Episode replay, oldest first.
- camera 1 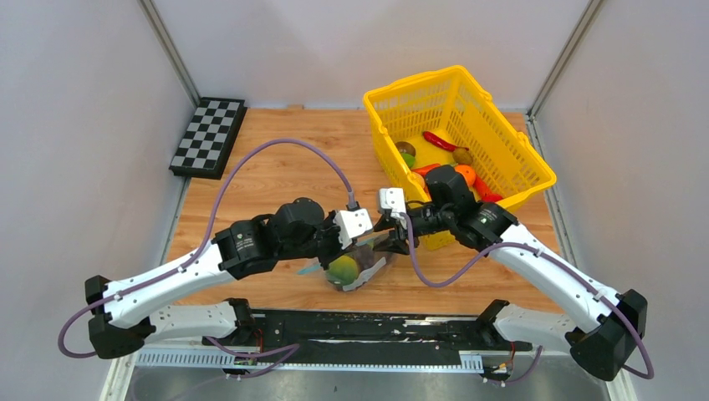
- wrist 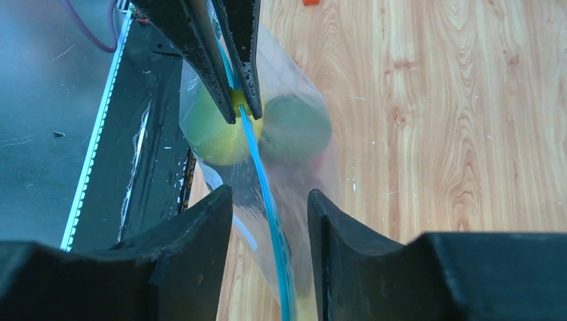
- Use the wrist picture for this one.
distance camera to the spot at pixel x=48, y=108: 0.381 meters.
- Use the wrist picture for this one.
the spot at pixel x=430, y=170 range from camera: 0.394 meters.
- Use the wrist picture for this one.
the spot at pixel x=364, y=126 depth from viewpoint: 0.405 meters.
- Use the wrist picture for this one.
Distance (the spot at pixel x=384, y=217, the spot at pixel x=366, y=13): 0.322 meters.
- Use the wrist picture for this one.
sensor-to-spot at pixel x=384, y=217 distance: 0.373 meters.
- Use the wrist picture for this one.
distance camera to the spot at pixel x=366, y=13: 0.459 meters.
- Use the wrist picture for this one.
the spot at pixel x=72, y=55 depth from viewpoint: 0.404 meters.
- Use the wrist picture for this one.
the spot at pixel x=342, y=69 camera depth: 0.428 meters.
